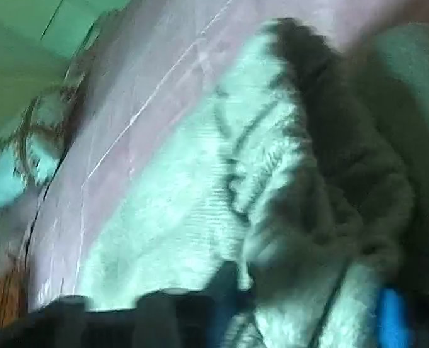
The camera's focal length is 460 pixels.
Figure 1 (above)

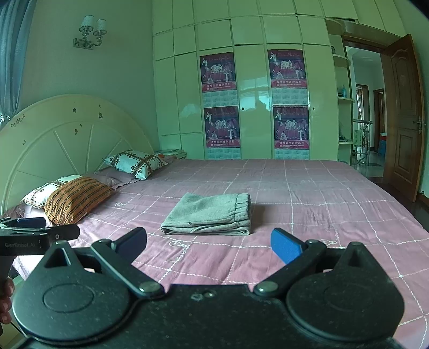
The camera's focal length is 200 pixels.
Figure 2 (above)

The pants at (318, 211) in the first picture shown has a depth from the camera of 5.4 inches.
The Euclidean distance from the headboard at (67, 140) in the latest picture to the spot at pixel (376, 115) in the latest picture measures 249.9 inches.
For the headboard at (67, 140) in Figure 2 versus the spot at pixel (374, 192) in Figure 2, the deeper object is the headboard at (67, 140) in Figure 2.
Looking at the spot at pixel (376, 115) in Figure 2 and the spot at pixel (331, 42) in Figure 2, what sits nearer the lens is the spot at pixel (331, 42) in Figure 2.
